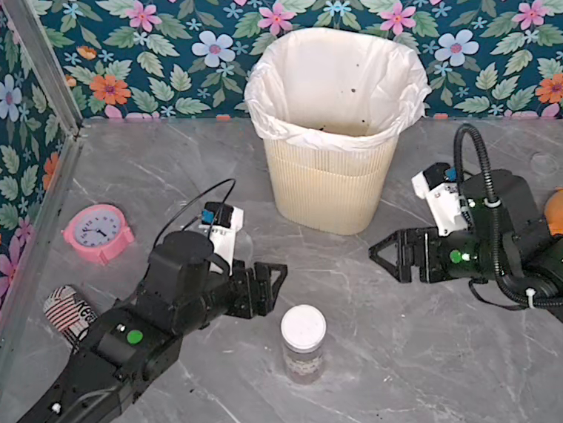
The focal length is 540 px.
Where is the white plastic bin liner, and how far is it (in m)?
(333, 89), 0.993 m
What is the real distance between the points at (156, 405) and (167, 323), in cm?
34.4
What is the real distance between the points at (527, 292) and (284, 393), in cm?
47.0
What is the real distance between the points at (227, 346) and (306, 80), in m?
0.482
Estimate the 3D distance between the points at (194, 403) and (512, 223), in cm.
57.4
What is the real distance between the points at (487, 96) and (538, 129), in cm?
13.7
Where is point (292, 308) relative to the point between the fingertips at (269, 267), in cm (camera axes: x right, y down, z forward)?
3.4, 5.7, -0.7
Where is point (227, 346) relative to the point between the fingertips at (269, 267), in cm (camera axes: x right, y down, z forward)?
-7.9, 15.4, 12.7
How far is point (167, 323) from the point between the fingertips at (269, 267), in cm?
22.1
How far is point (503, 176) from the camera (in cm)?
58.5
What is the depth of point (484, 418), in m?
0.832
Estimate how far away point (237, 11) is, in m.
1.050
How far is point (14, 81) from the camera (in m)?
1.047
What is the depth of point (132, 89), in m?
1.192
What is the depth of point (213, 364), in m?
0.888
